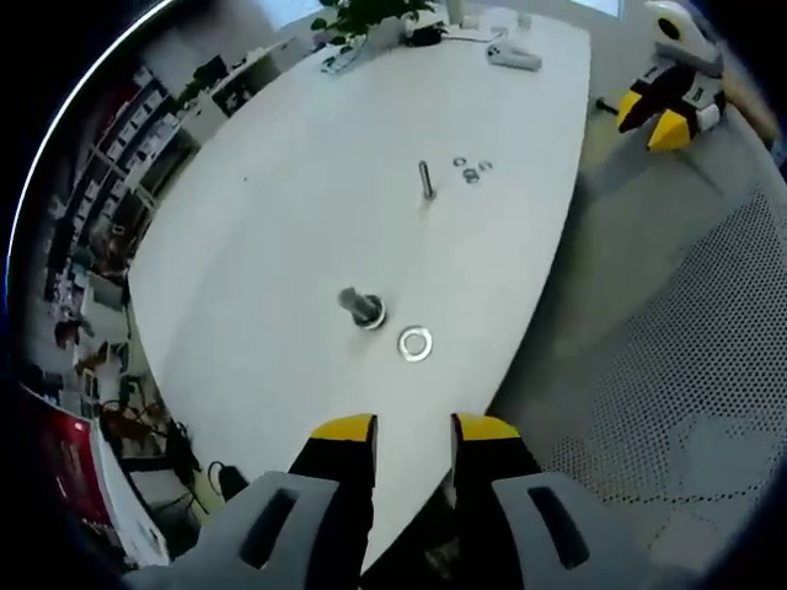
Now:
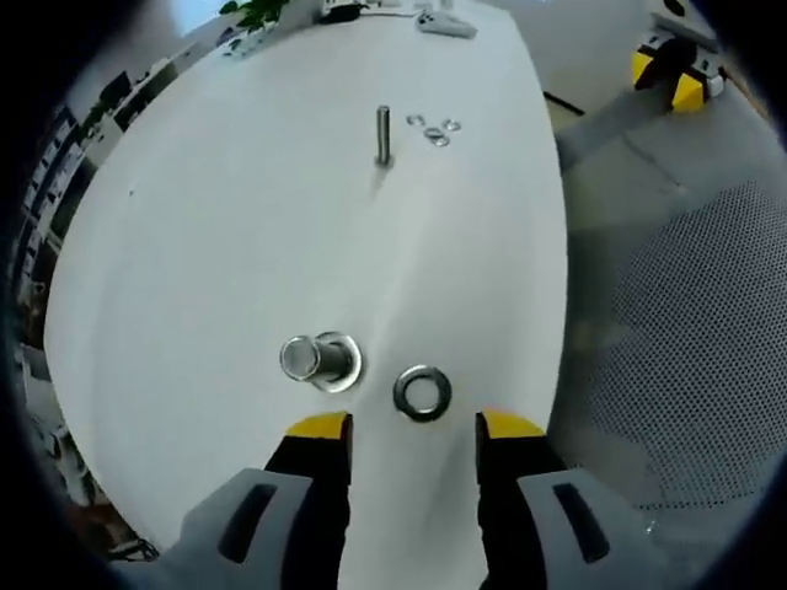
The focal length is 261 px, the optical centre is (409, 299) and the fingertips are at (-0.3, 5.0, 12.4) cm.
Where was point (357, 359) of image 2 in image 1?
[382, 312]
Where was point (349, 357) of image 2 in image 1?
[378, 309]
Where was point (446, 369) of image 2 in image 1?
[435, 333]
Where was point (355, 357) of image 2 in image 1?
[382, 310]
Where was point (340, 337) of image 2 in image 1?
[375, 299]
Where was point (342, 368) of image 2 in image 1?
[372, 315]
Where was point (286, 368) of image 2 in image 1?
[338, 299]
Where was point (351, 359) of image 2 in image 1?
[379, 310]
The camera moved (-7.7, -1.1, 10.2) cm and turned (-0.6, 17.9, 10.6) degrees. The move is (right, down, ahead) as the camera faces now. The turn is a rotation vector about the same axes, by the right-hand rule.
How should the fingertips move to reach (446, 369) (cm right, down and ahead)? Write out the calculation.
In image 1: (435, 333)
Lens distortion: small
Corrected for the turn = (435, 333) rotated by (0.6, -17.9, -10.6) degrees = (359, 333)
Disparity in x = 359 - 446 = -87 px
Pixels from centre = 359 - 409 = -50 px
Depth = (focal length × move right - pixels from centre × move ahead) / disparity = (261 × (-7.7) - (-50) × 10.2) / (-87) = (-2009.7 - (-510)) / (-87) = -1499.7 / (-87) = 17.2 cm
Right of the camera = (x - centre x) × depth / focal length = (446 - 409) × 17.2 / 261 = 2.4 cm
Down from the camera = (y - centre y) × depth / focal length = (369 - 299) × 17.2 / 261 = 4.6 cm
From the fingertips = (right, down, depth) - fingertips = (2.4, 4.6, 17.2) - (-0.3, 5.0, 12.4) = (2.7, -0.4, 4.8) cm
If I closed now, would that point be between the fingertips? no
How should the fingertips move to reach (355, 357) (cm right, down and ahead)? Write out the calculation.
In image 1: (382, 310)
Lens distortion: small
Corrected for the turn = (382, 310) rotated by (0.6, -17.9, -10.6) degrees = (297, 321)
Disparity in x = 297 - 355 = -58 px
Pixels from centre = 297 - 409 = -112 px
Depth = (focal length × move right - pixels from centre × move ahead) / disparity = (261 × (-7.7) - (-112) × 10.2) / (-58) = (-2009.7 - (-1142.4)) / (-58) = -867.3 / (-58) = 15.0 cm
Right of the camera = (x - centre x) × depth / focal length = (355 - 409) × 15.0 / 261 = -3.1 cm
Down from the camera = (y - centre y) × depth / focal length = (357 - 299) × 15.0 / 261 = 3.3 cm
From the fingertips = (right, down, depth) - fingertips = (-3.1, 3.3, 15.0) - (-0.3, 5.0, 12.4) = (-2.8, -1.7, 2.6) cm
If I closed now, would that point be between the fingertips? no
